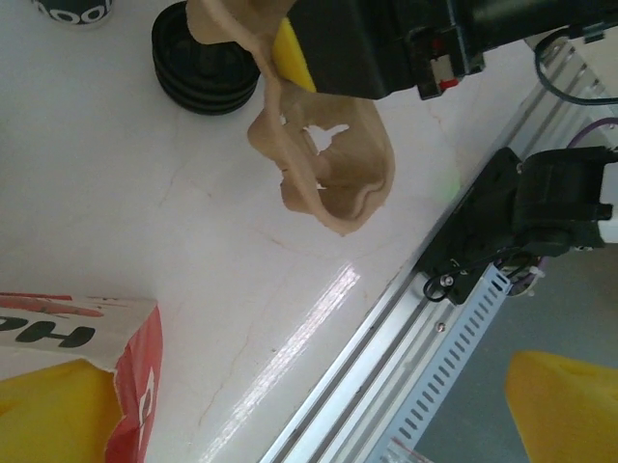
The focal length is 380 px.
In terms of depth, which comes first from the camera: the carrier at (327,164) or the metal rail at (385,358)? carrier
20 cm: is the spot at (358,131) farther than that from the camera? Yep
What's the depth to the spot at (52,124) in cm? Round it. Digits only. 31
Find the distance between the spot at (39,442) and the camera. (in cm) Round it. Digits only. 7
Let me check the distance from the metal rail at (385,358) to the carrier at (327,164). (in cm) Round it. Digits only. 22
